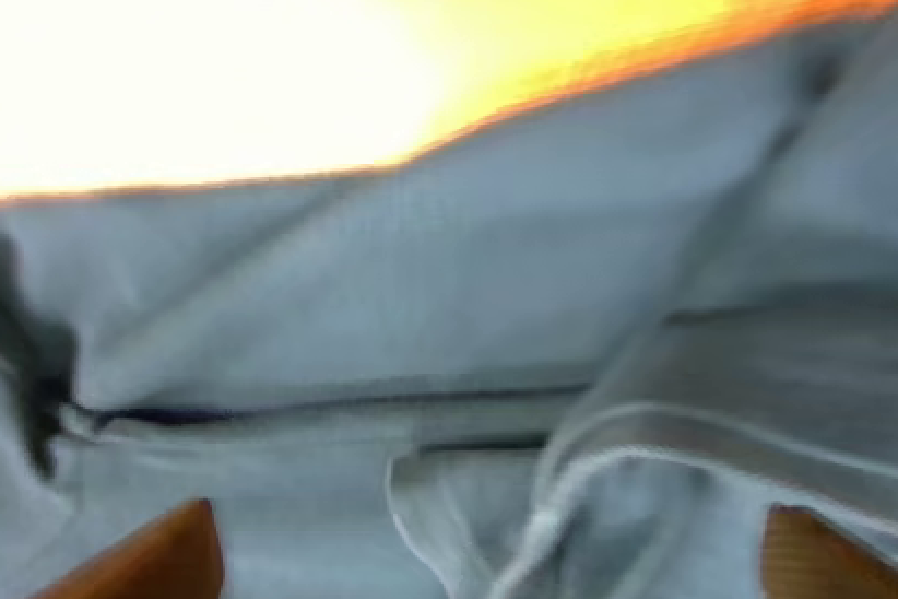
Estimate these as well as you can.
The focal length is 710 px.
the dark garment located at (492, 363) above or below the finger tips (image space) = above
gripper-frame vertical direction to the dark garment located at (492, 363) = down
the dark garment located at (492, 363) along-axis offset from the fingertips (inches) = 5
